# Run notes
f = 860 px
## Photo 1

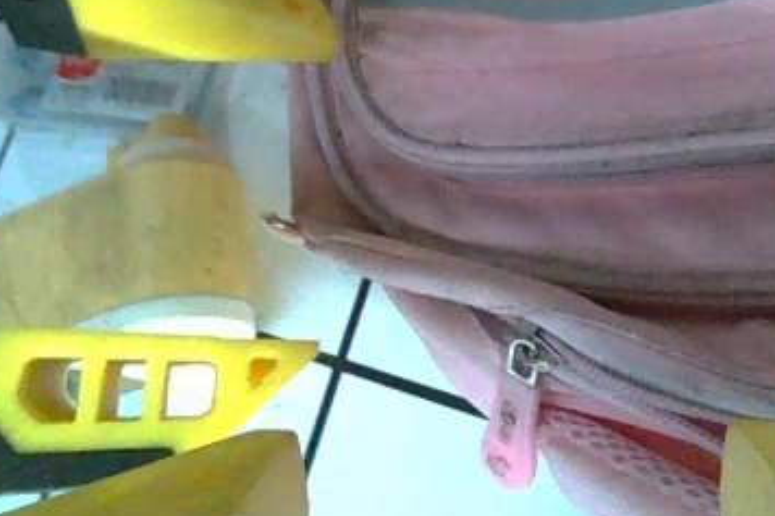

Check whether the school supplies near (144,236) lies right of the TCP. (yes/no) No
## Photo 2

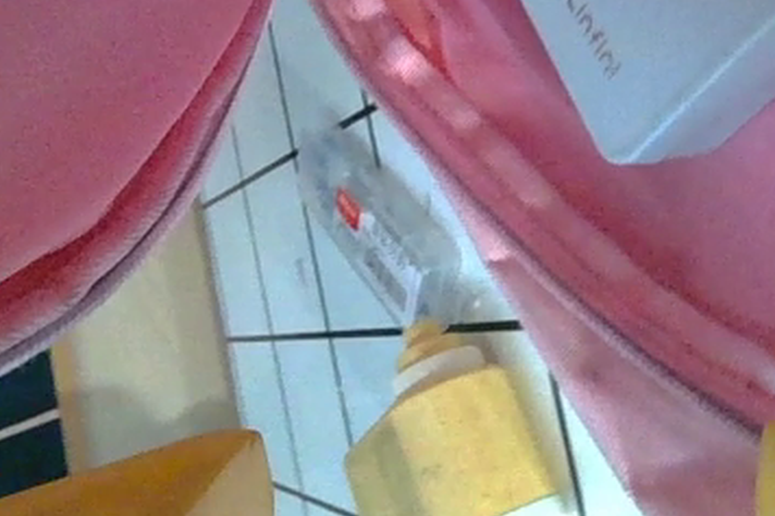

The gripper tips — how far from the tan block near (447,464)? It's 200 mm.
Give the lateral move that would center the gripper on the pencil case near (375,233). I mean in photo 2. Something like 50 mm to the left.
